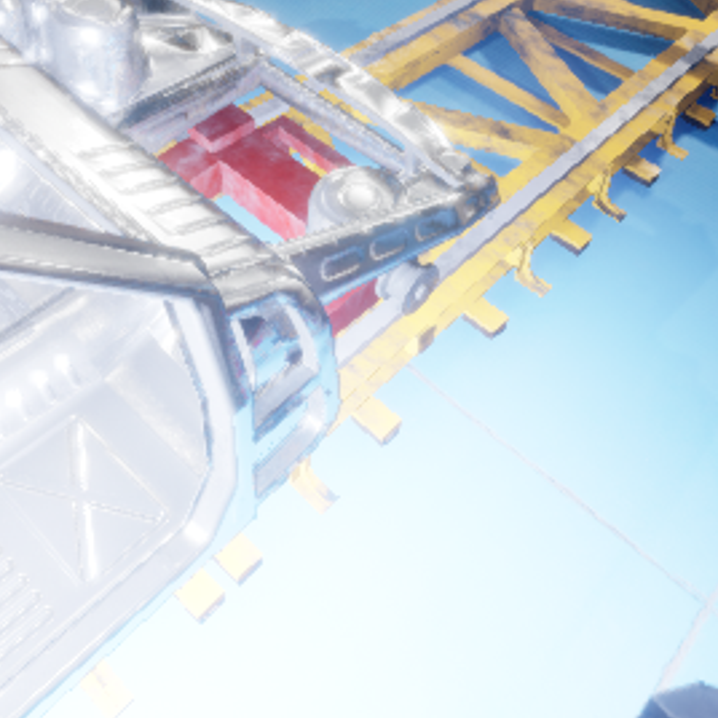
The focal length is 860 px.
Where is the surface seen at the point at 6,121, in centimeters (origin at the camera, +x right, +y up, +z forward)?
(-84, 58, 207)

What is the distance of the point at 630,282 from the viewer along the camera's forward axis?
12.1 feet

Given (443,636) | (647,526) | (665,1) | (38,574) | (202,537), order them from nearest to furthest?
(202,537), (38,574), (443,636), (647,526), (665,1)

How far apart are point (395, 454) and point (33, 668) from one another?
1.37 meters

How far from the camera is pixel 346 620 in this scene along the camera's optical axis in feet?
9.38

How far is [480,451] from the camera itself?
3198mm

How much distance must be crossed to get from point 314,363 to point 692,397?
1843 millimetres

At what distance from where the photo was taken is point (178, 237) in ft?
6.41

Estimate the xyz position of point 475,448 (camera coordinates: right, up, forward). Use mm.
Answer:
(429, -294, 3204)

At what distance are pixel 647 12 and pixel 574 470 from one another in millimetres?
3047

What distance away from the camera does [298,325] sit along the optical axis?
2086 millimetres

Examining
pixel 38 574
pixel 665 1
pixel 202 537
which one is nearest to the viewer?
pixel 202 537

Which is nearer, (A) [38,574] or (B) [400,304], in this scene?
(A) [38,574]

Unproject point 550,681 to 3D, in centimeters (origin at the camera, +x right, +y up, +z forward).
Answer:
(58, -92, 278)

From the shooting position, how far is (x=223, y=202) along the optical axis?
3.83 m

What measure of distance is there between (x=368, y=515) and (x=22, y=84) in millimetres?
1730

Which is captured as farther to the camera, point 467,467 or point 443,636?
point 467,467

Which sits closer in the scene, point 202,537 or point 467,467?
point 202,537

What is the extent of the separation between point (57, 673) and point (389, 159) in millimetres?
1857

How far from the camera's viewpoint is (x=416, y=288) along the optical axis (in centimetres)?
311

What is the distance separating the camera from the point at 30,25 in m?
2.87

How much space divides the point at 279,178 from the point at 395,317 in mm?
736

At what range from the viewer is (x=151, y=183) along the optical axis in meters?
2.08
